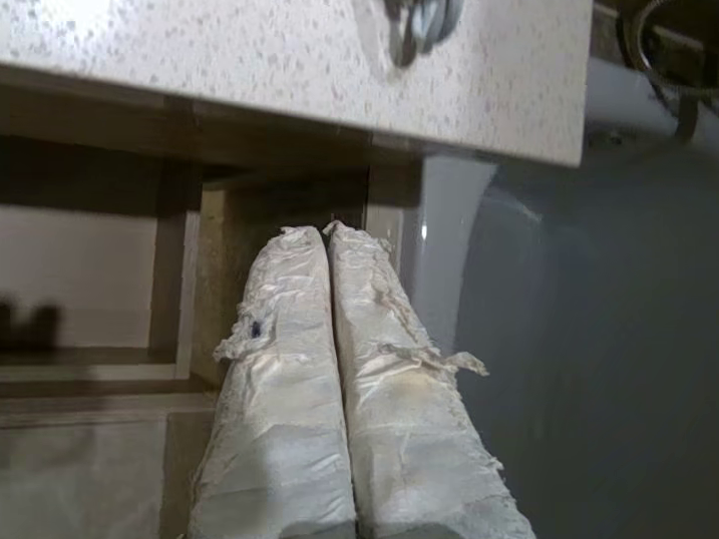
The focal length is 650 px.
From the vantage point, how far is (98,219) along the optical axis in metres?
0.748

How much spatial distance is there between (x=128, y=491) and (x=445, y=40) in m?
0.959

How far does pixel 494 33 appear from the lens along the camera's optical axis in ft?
1.211

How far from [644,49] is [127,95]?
687 mm

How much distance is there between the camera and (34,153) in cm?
69.8

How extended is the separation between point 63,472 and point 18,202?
0.510 meters

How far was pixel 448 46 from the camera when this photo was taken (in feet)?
1.188

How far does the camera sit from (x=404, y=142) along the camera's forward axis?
370 millimetres

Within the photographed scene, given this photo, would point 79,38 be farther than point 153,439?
No

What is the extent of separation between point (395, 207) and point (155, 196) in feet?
1.087

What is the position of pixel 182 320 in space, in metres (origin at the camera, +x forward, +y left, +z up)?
(0.781, 0.224, -0.063)

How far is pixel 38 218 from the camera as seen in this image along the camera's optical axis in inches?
27.82

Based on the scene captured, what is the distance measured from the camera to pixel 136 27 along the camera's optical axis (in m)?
0.271

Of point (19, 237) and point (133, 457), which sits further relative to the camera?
point (133, 457)

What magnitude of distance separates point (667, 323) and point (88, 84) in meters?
0.914

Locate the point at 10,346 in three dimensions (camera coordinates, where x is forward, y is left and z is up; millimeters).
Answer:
(700, 408, -89)

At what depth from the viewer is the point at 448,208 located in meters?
0.649

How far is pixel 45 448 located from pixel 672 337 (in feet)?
3.164

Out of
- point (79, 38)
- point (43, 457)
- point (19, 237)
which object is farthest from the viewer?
point (43, 457)

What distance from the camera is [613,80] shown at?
0.765 m

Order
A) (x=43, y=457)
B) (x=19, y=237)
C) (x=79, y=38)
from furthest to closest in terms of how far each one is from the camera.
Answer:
(x=43, y=457), (x=19, y=237), (x=79, y=38)

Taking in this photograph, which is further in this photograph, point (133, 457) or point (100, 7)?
point (133, 457)

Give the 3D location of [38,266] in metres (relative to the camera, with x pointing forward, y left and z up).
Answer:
(0.709, 0.377, 0.004)
